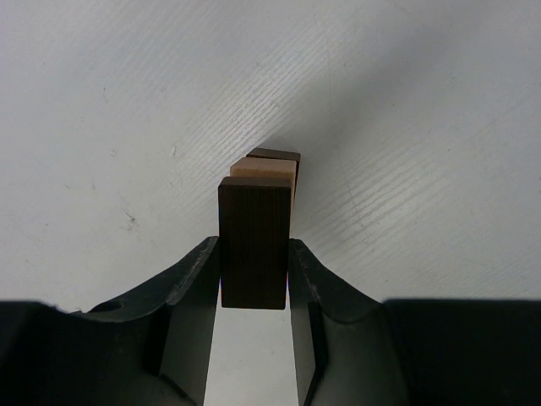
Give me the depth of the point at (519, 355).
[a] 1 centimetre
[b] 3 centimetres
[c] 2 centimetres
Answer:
b
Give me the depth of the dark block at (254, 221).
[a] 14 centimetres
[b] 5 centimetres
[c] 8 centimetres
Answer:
a
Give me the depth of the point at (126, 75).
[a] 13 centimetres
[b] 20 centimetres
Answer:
b
